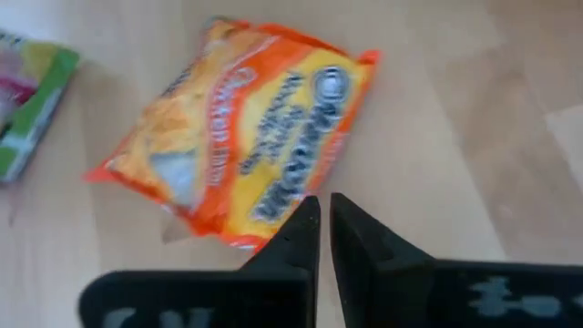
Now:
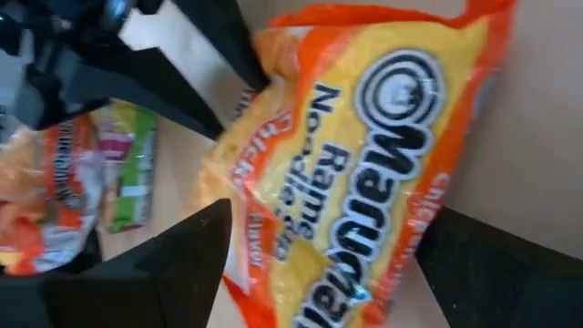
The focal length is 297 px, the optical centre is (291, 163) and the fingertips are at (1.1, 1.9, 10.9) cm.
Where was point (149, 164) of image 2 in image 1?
[46, 120]
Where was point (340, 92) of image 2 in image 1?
[302, 79]
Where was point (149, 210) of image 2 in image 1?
[24, 171]
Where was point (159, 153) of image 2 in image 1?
[62, 113]
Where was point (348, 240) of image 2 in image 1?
[297, 158]
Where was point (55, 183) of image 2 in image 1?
out of view
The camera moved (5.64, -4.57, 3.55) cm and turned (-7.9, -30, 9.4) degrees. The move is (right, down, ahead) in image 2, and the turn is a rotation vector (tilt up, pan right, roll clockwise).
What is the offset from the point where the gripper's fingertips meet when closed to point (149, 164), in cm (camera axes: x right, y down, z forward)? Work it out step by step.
In image 1: (46, 120)
Lens distortion: small
With the camera's turn undone = (46, 120) rotated by (7.9, 30, -9.4) degrees = (233, 112)
Disparity in x = 233 - 149 = 84 px
Pixels from centre = 233 - 291 = -58 px
Depth = (focal length * move right - pixels from centre * move ahead) / disparity = (297 * 5.64 - (-58) * 3.55) / 84 = (1675.08 - (-205.9)) / 84 = 1880.98 / 84 = 22.4 cm
Right of the camera = (x - centre x) * depth / focal length = (149 - 291) * 22.4 / 297 = -10.7 cm
Down from the camera = (y - centre y) * depth / focal length = (164 - 163) * 22.4 / 297 = 0.1 cm
Offset = (right, down, depth) - fingertips = (-10.7, 0.1, 22.4) - (1.1, 1.9, 10.9) = (-11.8, -1.8, 11.5) cm
Between the fingers? no
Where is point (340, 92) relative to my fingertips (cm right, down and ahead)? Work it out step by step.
In image 1: (302, 79)
Lens distortion: small
With the camera's turn undone = (302, 79) rotated by (7.9, 30, -9.4) degrees = (460, -3)
Disparity in x = 460 - 340 = 120 px
Pixels from centre = 460 - 291 = 169 px
Depth = (focal length * move right - pixels from centre * move ahead) / disparity = (297 * 5.64 - 169 * 3.55) / 120 = (1675.08 - 599.95) / 120 = 1075.13 / 120 = 9.0 cm
Right of the camera = (x - centre x) * depth / focal length = (340 - 291) * 9.0 / 297 = 1.5 cm
Down from the camera = (y - centre y) * depth / focal length = (92 - 163) * 9.0 / 297 = -2.2 cm
Offset = (right, down, depth) - fingertips = (1.5, -2.2, 9.0) - (1.1, 1.9, 10.9) = (0.4, -4.1, -1.9) cm
Between the fingers? no
